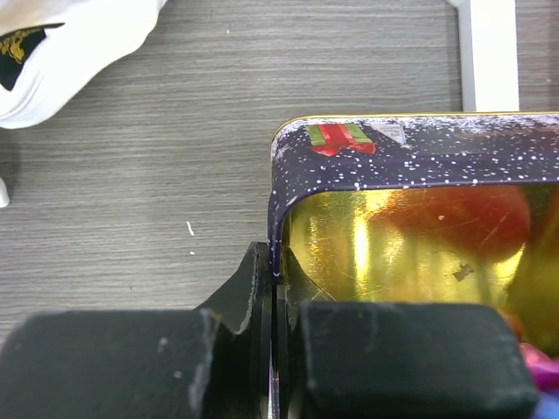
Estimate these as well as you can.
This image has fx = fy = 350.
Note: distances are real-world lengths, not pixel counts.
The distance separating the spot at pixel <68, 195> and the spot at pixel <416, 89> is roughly 267 mm.
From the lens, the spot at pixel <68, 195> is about 245 mm away.
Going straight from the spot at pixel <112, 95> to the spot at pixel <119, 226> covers 95 mm.
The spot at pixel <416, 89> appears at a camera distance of 257 mm.
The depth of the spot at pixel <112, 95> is 247 mm.
